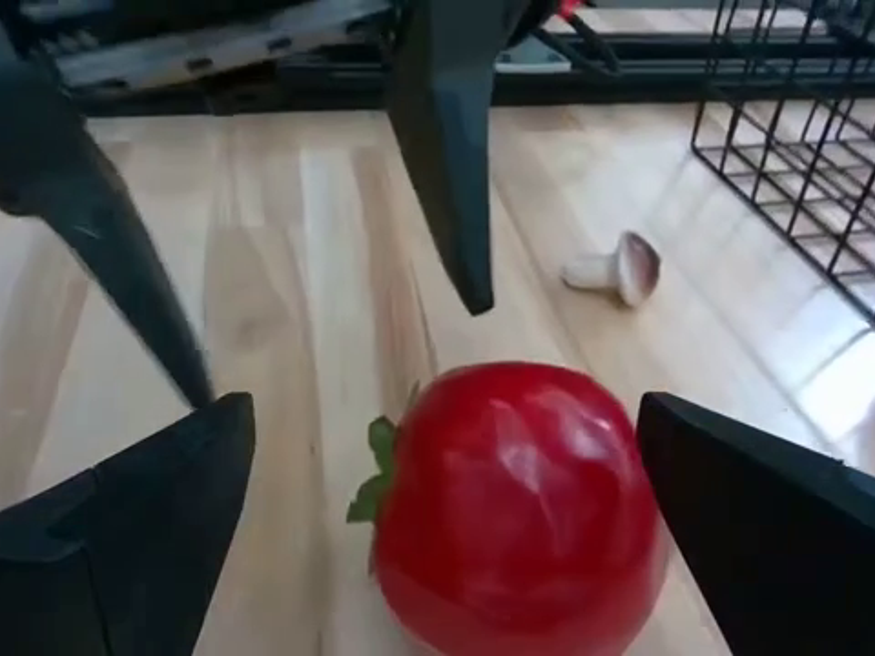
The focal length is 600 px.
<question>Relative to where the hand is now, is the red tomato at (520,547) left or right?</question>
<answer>right</answer>
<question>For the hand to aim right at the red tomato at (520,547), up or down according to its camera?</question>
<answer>down</answer>
